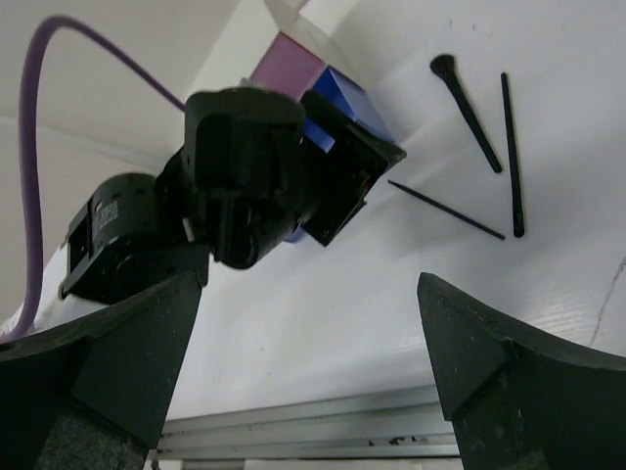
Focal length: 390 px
[request] Identify the one closer to the camera: the spot at pixel (514, 386) or the spot at pixel (373, 385).
A. the spot at pixel (373, 385)
B. the spot at pixel (514, 386)
[reply] B.
[request] Determine whether the spot at pixel (223, 176) is positioned at a distance of less than 20 in from the camera.
A. No
B. Yes
[reply] B.
[request] Estimate depth: the spot at pixel (102, 341).
A. 1.7 in
B. 3.4 in
C. 6.5 in
D. 12.6 in
[reply] B.
[request] From the spot at pixel (514, 386), how far is the spot at pixel (102, 341)?
A. 6.8 in
B. 3.5 in
[reply] B.
[request] Depth-wise, which is further back, the spot at pixel (256, 323) or the spot at pixel (105, 303)?
A. the spot at pixel (105, 303)
B. the spot at pixel (256, 323)
[reply] B.
[request] I want to know how far the spot at pixel (225, 276) is from the camera.
A. 18.8 in
B. 28.6 in
[reply] B.
[request] Roughly how far is the spot at pixel (373, 385) from the spot at pixel (225, 276) in the actual scene?
A. 15.2 in
B. 8.3 in
[reply] A.
